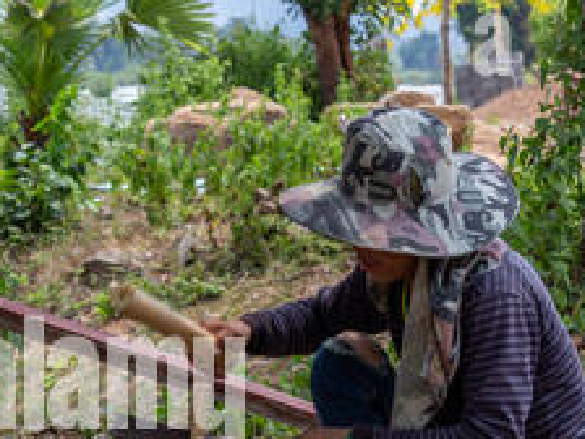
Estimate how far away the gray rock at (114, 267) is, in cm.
803.1
